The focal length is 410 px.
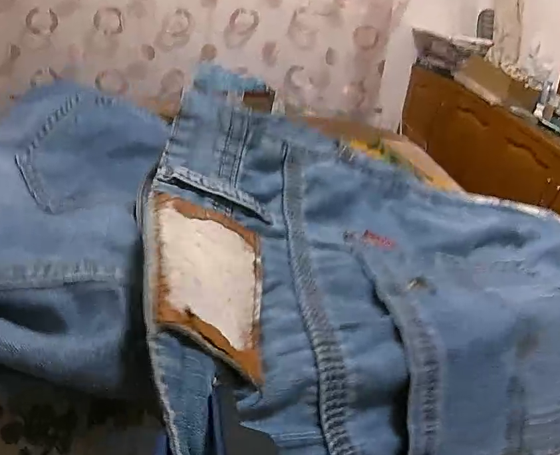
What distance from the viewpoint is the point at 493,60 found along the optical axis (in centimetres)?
172.6

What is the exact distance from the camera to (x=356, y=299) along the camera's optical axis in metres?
0.171

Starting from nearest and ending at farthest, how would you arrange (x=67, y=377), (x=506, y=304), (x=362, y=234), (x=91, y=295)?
1. (x=67, y=377)
2. (x=91, y=295)
3. (x=506, y=304)
4. (x=362, y=234)

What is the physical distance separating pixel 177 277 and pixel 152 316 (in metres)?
0.021

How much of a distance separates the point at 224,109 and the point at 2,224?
0.401 ft

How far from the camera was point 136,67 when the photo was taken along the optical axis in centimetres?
173.7

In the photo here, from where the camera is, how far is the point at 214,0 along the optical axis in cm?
168.2

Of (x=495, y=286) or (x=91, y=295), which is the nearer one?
(x=91, y=295)

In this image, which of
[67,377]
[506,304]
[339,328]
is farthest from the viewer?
[506,304]

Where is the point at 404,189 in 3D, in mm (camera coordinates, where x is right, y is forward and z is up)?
(85, 273, 28)

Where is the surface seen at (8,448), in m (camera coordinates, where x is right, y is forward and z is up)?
(-0.105, 0.118, -0.086)

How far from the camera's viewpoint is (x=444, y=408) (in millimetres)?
141

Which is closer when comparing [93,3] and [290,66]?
[93,3]

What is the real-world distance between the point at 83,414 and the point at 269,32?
77.53 inches

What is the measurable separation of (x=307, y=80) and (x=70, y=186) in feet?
6.285

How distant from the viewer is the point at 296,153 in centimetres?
22.4

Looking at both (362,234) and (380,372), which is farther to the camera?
(362,234)

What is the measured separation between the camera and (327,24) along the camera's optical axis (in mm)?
1850

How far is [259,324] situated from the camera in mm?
146

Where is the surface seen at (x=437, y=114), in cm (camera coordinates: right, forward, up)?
(81.0, 192.7, 58.3)

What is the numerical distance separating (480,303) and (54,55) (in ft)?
6.462

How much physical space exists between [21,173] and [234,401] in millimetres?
202

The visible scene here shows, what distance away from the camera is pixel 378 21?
1869 mm
